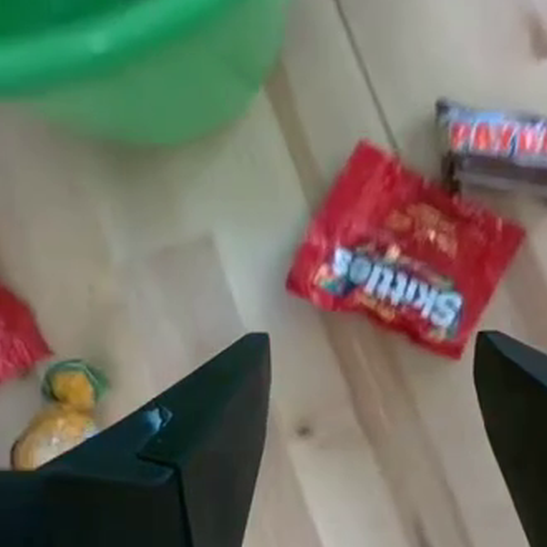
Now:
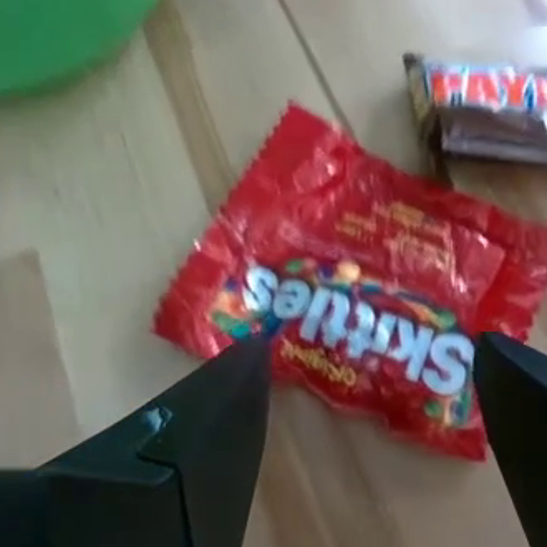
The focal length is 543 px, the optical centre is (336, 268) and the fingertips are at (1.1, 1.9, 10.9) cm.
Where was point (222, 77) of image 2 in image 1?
[315, 111]
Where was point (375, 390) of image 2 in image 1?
[404, 321]
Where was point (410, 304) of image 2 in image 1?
[427, 274]
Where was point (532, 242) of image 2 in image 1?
[504, 235]
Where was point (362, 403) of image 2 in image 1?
[397, 328]
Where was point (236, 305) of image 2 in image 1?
[329, 273]
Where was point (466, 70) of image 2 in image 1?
[475, 122]
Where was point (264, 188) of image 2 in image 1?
[345, 198]
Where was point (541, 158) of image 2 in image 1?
[515, 187]
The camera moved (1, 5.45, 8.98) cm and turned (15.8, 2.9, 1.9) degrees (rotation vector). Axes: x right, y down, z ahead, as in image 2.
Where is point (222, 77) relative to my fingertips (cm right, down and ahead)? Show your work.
Same point in image 1: (315, 111)
Lens distortion: small
With the camera's turn undone = (315, 111) rotated by (-15.8, -2.9, -1.9) degrees = (286, 266)
Shift in y = 266 - 77 = 189 px
Pixels from centre = 266 - 268 = -2 px
Depth = (focal length * move down - pixels from centre * move ahead) / shift = (543 * 5.45 - (-2) * 8.98) / 189 = (2959.35 - (-17.96)) / 189 = 2977.31 / 189 = 15.8 cm
Right of the camera = (x - centre x) * depth / focal length = (222 - 336) * 15.8 / 543 = -3.3 cm
Down from the camera = (y - centre y) * depth / focal length = (77 - 268) * 15.8 / 543 = -5.6 cm
Offset = (right, down, depth) - fingertips = (-3.3, -5.6, 15.8) - (1.1, 1.9, 10.9) = (-4.4, -7.5, 4.9) cm
Between the fingers? no
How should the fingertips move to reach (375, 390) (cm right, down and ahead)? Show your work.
Same point in image 1: (404, 321)
Lens distortion: small
With the camera's turn undone = (404, 321) rotated by (-15.8, -2.9, -1.9) degrees = (384, 478)
Shift in y = 478 - 390 = 88 px
Pixels from centre = 478 - 268 = 210 px
Depth = (focal length * move down - pixels from centre * move ahead) / shift = (543 * 5.45 - 210 * 8.98) / 88 = (2959.35 - 1885.8) / 88 = 1073.55 / 88 = 12.2 cm
Right of the camera = (x - centre x) * depth / focal length = (375 - 336) * 12.2 / 543 = 0.9 cm
Down from the camera = (y - centre y) * depth / focal length = (390 - 268) * 12.2 / 543 = 2.7 cm
Offset = (right, down, depth) - fingertips = (0.9, 2.7, 12.2) - (1.1, 1.9, 10.9) = (-0.2, 0.8, 1.3) cm
Between the fingers? maybe
